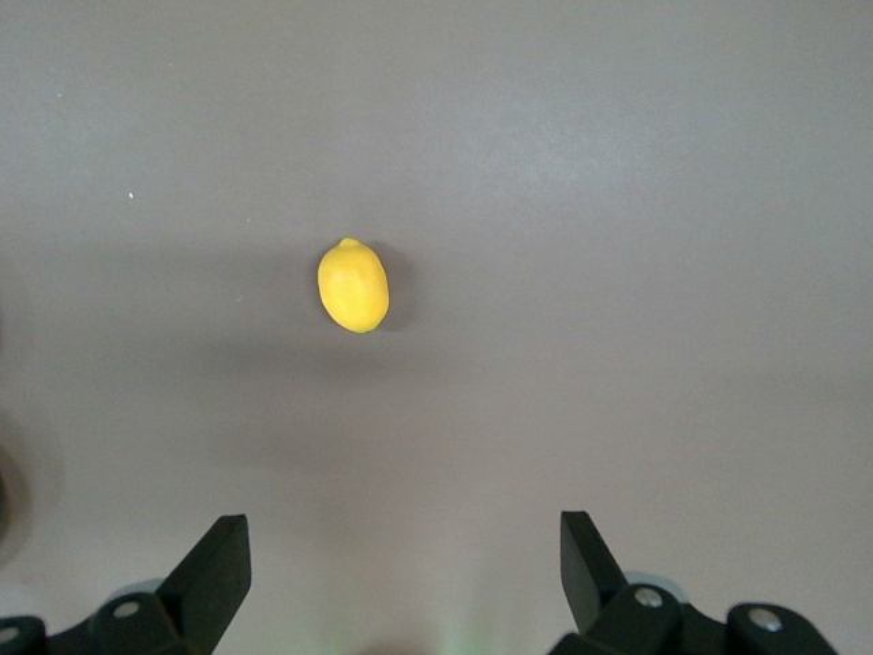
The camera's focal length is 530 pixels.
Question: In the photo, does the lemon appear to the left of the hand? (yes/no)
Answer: yes

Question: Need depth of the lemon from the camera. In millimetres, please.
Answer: The lemon is at a depth of 482 mm.

